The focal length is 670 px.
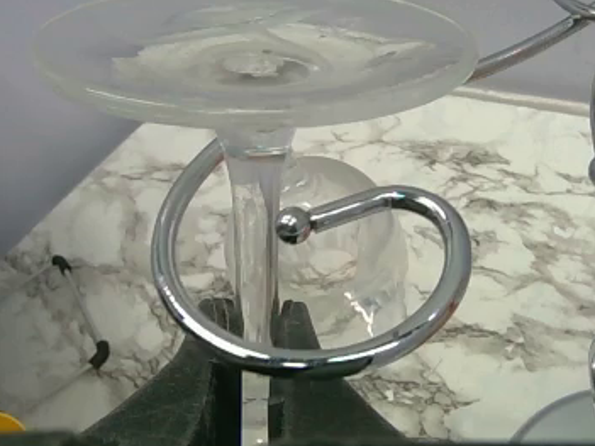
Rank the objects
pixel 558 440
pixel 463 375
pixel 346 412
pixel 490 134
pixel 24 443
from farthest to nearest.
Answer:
pixel 490 134, pixel 463 375, pixel 558 440, pixel 346 412, pixel 24 443

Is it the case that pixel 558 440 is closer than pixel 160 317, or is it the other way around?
pixel 558 440

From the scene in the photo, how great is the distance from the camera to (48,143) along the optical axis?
77.6 cm

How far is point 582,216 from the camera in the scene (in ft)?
1.653

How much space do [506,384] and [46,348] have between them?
39.6 centimetres

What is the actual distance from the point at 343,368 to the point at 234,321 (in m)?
0.033

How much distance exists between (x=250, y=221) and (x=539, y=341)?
14.79 inches

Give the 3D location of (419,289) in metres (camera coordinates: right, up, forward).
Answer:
(0.092, -0.050, 0.503)

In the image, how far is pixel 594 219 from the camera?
498mm

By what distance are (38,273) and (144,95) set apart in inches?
24.41

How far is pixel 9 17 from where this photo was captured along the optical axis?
70.7 centimetres

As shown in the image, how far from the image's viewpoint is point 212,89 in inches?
4.03

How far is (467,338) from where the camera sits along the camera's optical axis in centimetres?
46.3

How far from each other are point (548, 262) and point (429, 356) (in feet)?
0.373

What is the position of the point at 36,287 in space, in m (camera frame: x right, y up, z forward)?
(-0.260, -0.064, 0.657)

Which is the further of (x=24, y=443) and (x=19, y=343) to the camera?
(x=19, y=343)

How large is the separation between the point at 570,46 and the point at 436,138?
0.445 feet

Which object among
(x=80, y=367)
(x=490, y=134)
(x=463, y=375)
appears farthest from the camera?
(x=490, y=134)

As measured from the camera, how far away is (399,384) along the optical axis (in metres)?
0.455

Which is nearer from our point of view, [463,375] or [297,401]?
[297,401]

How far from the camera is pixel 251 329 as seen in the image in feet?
0.423

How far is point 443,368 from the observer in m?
0.452

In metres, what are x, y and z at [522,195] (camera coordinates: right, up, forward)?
(0.181, 0.022, 0.537)
